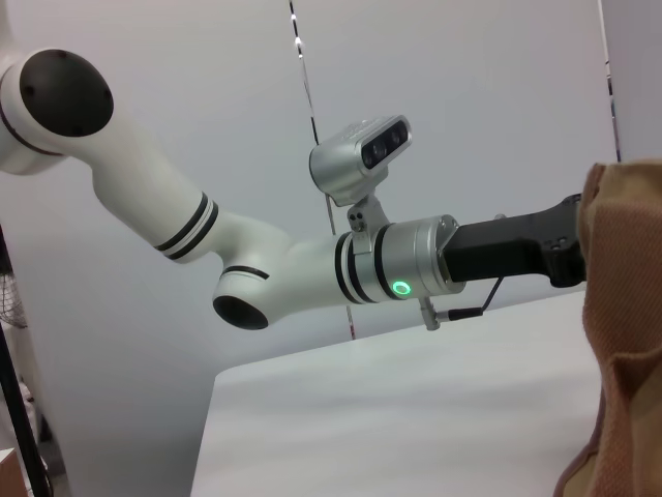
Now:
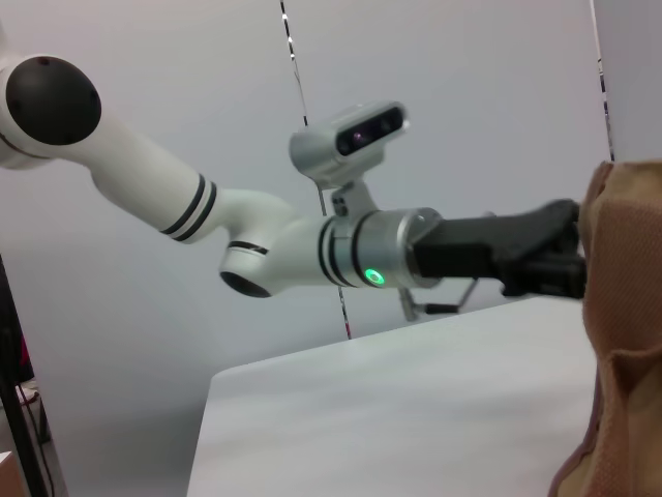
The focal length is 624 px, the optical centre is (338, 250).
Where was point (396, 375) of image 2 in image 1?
[401, 378]
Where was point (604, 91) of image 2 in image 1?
[611, 94]
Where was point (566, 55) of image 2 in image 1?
[573, 57]
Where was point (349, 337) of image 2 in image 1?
[353, 337]
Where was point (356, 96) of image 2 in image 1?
[362, 97]
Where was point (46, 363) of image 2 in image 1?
[51, 366]
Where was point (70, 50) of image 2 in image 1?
[77, 49]
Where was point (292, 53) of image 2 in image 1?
[300, 53]
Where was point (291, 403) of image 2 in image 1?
[295, 405]
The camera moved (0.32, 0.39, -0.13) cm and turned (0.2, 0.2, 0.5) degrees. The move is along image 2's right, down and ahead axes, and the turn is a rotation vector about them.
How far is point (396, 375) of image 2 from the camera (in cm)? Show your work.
Match in image 1: (401, 378)
Lens distortion: small
Corrected for the turn = (401, 378) rotated by (-0.2, -0.2, -0.5) degrees = (400, 380)
Disparity in y = 380 - 375 = 5 px, too small to triangulate
Depth: about 67.2 cm
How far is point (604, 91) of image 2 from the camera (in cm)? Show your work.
Match in image 1: (611, 94)
Lens distortion: small
Corrected for the turn = (611, 94) rotated by (-0.2, -0.2, -0.5) degrees = (607, 94)
Disparity in x = 607 - 604 = 3 px, too small to triangulate
Depth: about 85.9 cm
